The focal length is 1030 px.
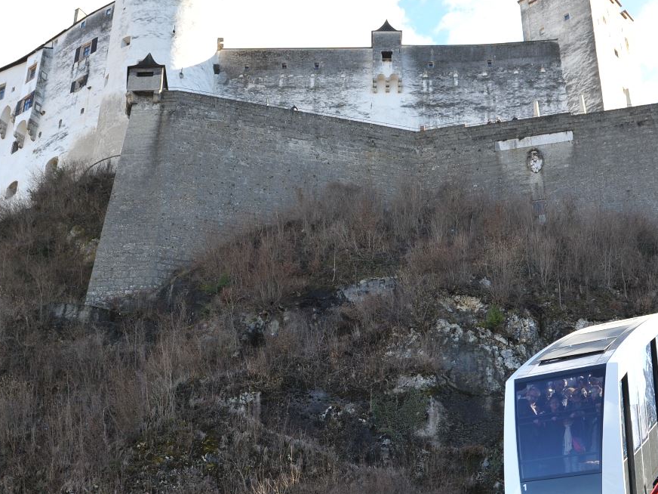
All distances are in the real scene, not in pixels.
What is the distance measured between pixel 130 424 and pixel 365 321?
5.99m

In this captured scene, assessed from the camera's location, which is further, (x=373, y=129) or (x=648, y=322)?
(x=373, y=129)

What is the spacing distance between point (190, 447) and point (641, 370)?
10121mm

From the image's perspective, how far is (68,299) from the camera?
28.4 meters

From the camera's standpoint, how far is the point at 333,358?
74.7 feet

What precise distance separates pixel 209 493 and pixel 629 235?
15244 millimetres

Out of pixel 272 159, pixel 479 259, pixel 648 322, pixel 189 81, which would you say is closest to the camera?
pixel 648 322

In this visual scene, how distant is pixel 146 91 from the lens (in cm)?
3194

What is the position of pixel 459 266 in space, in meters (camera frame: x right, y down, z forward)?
(3.25, 0.48, 25.70)

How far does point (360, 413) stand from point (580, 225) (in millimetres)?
10949

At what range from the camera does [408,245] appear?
27.9m

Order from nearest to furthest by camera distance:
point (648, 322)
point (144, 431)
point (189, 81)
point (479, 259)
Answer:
point (648, 322)
point (144, 431)
point (479, 259)
point (189, 81)

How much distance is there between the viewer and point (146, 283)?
28073 millimetres

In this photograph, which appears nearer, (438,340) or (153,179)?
(438,340)

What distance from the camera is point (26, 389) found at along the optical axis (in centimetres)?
2348

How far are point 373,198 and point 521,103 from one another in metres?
11.5

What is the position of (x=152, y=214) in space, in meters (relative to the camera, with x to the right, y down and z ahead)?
(-5.10, -0.95, 29.49)

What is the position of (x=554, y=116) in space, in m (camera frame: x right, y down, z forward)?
(7.05, -4.07, 32.50)

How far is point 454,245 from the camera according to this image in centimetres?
2727

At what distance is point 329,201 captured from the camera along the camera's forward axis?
99.7 ft

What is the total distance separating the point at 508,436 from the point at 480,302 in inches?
460

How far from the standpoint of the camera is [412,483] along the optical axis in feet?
62.0

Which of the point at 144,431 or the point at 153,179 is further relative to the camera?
the point at 153,179
